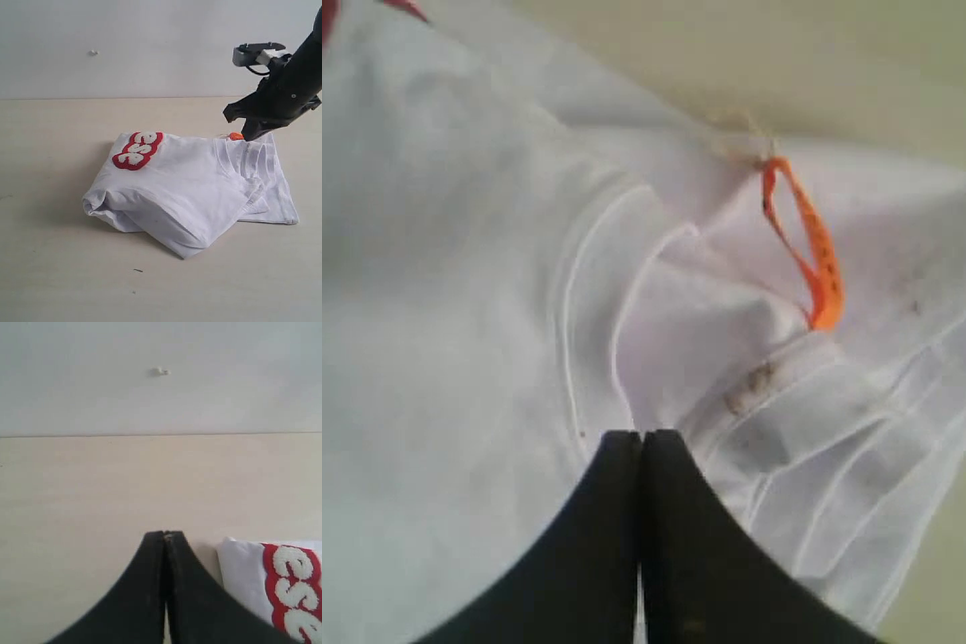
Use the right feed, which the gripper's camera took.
Relative to the camera, point [442, 266] sits at a depth of twenty-two centimetres.
In this image, the depth of the collar near [600, 270] is roughly twenty-one centimetres.
Measured from the camera, the closer of point [634, 537] and point [751, 29] is point [634, 537].
The actual distance between the collar near [600, 270] and the orange tag near [801, 247] is close to six centimetres.
Looking through the camera, the orange tag near [801, 247] is about twenty-one centimetres away.
Relative to the camera, point [462, 38] sits at a depth of twenty-two centimetres.
The real-world distance between point [751, 29] and point [520, 464] is approximately sixteen centimetres.
In camera coordinates, point [948, 512] has a depth of twenty-one centimetres.
